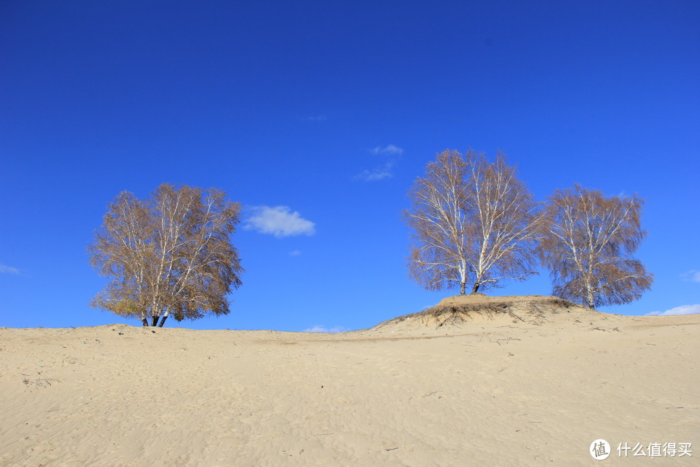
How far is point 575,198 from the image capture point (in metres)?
29.4

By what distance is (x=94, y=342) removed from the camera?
47.2 feet

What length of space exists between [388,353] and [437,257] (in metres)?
9.94

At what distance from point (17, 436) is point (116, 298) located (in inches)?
669

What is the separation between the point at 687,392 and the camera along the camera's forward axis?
9.68 metres

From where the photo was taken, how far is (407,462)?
6.74 m

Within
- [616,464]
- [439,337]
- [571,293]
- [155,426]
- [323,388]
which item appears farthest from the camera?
[571,293]

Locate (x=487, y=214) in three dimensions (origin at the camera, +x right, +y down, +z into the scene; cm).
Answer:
(685, -96, 2214)

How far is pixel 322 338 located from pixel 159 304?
10.3 m

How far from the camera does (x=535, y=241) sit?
21.7 meters

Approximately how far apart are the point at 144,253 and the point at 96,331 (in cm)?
790

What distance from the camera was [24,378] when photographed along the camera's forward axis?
10.5 meters

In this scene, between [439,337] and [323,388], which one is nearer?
[323,388]

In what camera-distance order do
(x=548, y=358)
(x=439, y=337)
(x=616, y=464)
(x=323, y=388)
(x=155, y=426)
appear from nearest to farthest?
(x=616, y=464) < (x=155, y=426) < (x=323, y=388) < (x=548, y=358) < (x=439, y=337)

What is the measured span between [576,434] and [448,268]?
47.4ft

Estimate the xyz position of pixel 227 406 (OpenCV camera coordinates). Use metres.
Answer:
(-2.52, 3.54, 9.08)

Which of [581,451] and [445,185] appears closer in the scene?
[581,451]

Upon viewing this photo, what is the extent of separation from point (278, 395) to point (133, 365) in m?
4.77

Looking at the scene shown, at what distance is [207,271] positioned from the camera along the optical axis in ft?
80.5

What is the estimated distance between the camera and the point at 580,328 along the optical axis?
16.4 metres

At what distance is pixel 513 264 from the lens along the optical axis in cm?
2144

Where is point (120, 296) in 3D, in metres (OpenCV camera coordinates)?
(-12.12, 3.31, 23.42)

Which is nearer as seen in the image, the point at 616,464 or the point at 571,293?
the point at 616,464
